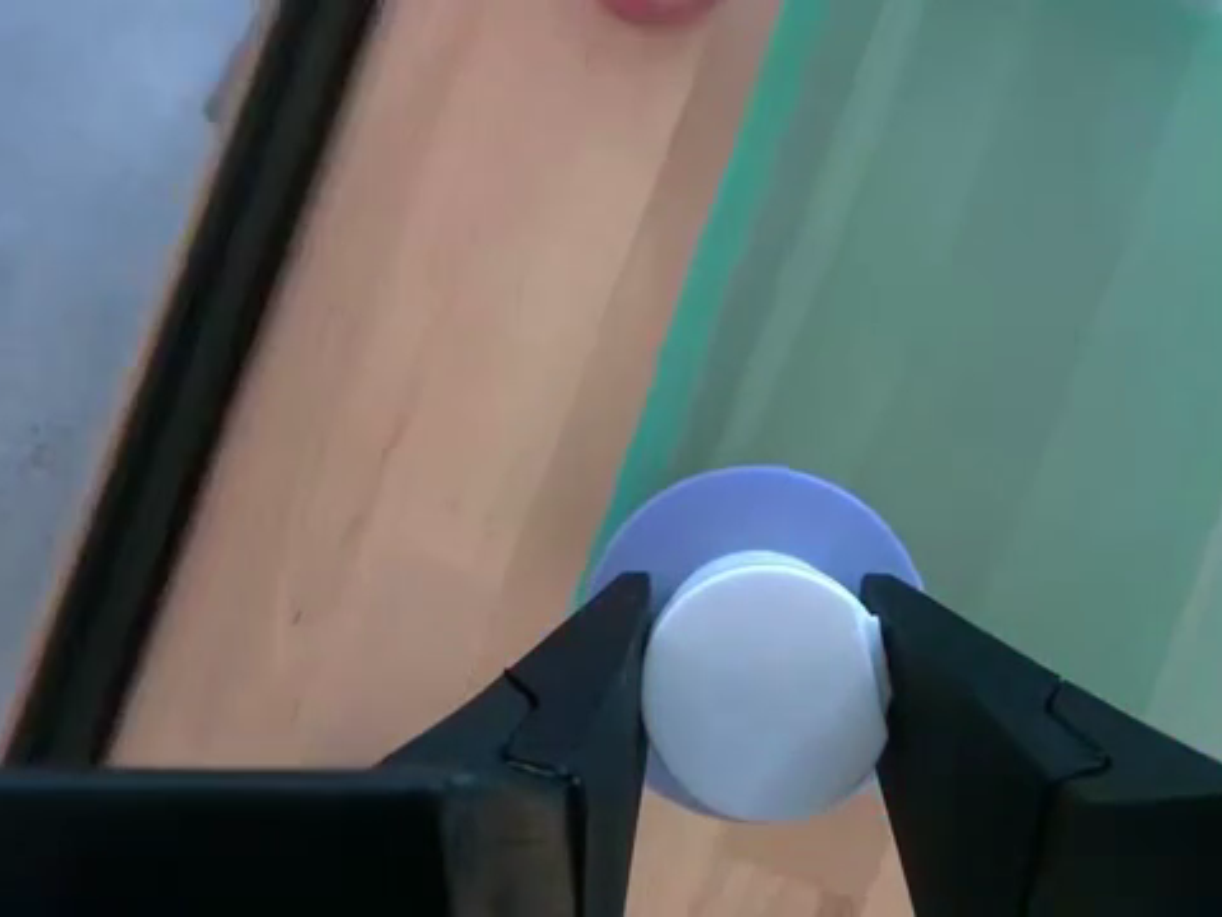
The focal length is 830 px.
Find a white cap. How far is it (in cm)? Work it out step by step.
Location: (765, 671)
Edge pixels: (765, 554), (765, 818)
Apparent span = 818 − 554 = 264 px
Physical span ≈ 2.8 cm
Depth = focal length × physical span ÷ apparent span = 830 × 2.8 ÷ 264 = 8.8 cm
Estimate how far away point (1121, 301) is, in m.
0.252
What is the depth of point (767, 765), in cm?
8.5
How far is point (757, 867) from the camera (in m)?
0.258
